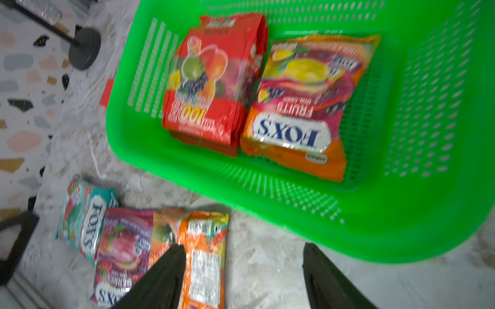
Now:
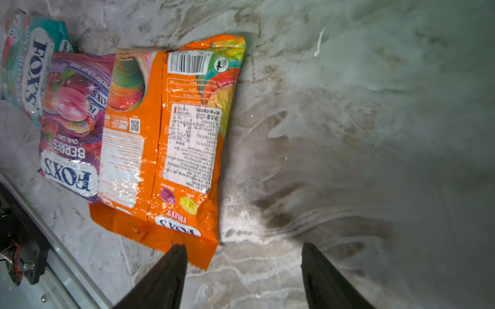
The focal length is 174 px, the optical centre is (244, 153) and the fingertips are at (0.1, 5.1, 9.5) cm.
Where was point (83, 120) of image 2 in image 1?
[131, 260]
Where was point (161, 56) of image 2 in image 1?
[184, 223]
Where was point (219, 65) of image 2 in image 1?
[216, 229]
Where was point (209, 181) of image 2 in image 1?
[218, 299]
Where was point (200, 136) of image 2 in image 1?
[210, 270]
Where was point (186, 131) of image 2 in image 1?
[202, 267]
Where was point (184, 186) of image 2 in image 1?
[204, 303]
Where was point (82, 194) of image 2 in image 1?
out of view
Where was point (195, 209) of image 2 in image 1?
out of view
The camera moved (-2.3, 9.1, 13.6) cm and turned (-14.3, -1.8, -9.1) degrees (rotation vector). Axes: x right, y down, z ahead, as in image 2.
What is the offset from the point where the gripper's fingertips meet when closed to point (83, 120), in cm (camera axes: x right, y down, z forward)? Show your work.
Same point in image 1: (131, 260)
Lens distortion: small, but non-square pixels can throw off triangulation
Estimated depth ≈ 18.4 cm
Right of the camera ≈ -17.1 cm
Down from the camera ≈ -3.3 cm
Offset = (right, down, depth) − fingertips = (-17.1, -3.3, 18.4) − (0.1, 5.1, 9.5) = (-17.2, -8.4, 8.9) cm
Between the fingers? no
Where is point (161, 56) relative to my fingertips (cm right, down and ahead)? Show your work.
Same point in image 1: (184, 223)
Lens distortion: small, but non-square pixels can throw off triangulation
Estimated depth ≈ 14.2 cm
Right of the camera ≈ -6.8 cm
Down from the camera ≈ -7.5 cm
Offset = (right, down, depth) − fingertips = (-6.8, -7.5, 14.2) − (0.1, 5.1, 9.5) = (-6.9, -12.6, 4.7) cm
Between the fingers? no
